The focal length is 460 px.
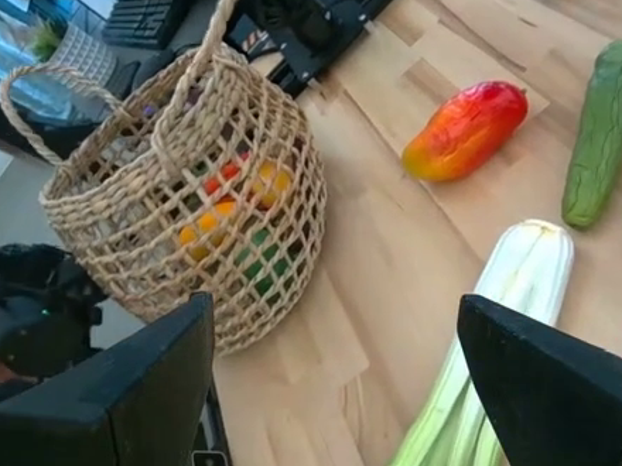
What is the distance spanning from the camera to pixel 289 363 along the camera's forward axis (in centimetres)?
48.9

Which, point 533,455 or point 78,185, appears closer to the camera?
point 533,455

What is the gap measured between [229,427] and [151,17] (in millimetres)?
867

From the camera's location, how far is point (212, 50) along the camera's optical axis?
38.9 centimetres

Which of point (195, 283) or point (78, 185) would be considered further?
point (78, 185)

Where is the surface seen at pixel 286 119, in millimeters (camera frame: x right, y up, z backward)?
(-26, 117, -472)

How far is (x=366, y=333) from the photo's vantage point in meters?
0.44

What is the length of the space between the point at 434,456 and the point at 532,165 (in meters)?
0.26

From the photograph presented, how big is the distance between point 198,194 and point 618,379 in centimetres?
37.7

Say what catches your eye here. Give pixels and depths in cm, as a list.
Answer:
- tan wicker basket [184, 201]: 41.6 cm

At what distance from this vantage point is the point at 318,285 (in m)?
0.51

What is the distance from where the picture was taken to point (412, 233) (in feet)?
1.50

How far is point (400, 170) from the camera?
1.634ft

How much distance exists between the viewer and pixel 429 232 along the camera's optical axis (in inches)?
17.52

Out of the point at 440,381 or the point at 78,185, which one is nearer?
the point at 440,381

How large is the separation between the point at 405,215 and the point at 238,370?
261 millimetres

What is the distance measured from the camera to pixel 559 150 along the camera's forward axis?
0.40 metres

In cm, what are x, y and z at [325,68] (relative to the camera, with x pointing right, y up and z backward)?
(2.1, 23.8, -66.1)
